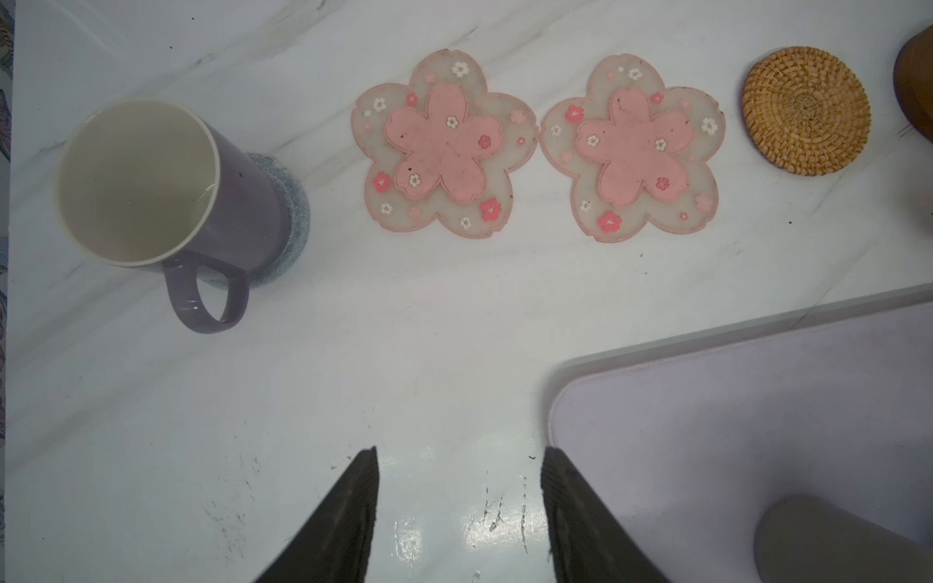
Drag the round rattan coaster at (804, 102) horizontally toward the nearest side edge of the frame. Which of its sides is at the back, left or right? Left.
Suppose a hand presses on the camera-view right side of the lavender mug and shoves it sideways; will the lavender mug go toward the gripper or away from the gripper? Away from the gripper.
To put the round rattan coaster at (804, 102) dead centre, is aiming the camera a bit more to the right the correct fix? Yes.
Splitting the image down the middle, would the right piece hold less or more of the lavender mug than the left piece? Less.
